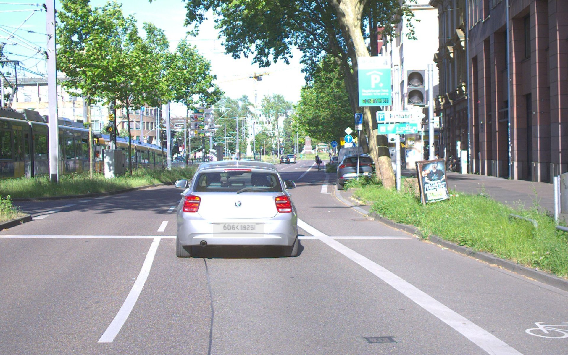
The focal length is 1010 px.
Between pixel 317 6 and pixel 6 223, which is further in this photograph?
pixel 317 6

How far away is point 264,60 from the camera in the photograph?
55.2m

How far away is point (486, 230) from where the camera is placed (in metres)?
15.9

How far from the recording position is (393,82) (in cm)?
3080

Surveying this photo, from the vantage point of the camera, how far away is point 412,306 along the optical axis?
10.4 metres

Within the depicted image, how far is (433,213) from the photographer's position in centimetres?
2014

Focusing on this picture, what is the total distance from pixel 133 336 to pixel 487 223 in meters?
9.11

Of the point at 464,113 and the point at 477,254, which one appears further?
the point at 464,113

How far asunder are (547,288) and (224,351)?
203 inches

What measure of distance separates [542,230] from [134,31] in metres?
39.0

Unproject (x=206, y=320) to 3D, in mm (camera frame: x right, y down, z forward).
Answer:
(-715, 1371, 9530)

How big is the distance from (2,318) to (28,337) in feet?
3.51

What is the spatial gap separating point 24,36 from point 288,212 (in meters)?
26.4

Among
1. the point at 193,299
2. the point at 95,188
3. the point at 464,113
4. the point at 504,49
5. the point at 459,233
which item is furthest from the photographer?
the point at 464,113

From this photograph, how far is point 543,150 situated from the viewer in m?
41.8

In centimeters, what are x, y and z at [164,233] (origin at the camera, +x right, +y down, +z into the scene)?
(-223, 112, 1922)

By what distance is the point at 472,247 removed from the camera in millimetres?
15582

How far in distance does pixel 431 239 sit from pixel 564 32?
2167 cm

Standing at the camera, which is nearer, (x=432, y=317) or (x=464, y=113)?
(x=432, y=317)

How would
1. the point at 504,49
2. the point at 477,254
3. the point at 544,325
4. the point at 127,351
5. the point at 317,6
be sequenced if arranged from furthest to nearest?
the point at 317,6 > the point at 504,49 > the point at 477,254 > the point at 544,325 > the point at 127,351

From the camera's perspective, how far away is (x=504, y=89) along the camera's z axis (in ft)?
170

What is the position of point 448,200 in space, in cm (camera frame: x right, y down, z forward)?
(352, 55, 2144)

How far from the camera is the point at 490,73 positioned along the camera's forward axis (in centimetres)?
5677
